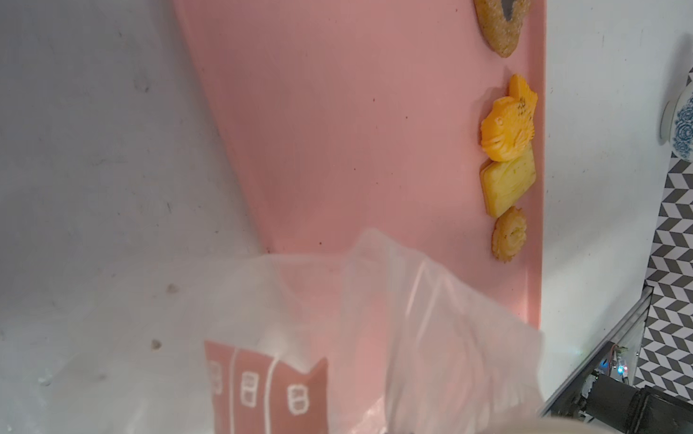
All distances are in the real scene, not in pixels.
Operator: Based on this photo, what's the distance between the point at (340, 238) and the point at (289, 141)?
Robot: about 2 inches
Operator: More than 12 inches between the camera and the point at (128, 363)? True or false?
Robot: false
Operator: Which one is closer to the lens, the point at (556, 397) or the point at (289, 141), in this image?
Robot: the point at (289, 141)
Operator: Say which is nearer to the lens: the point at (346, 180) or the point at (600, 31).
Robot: the point at (346, 180)
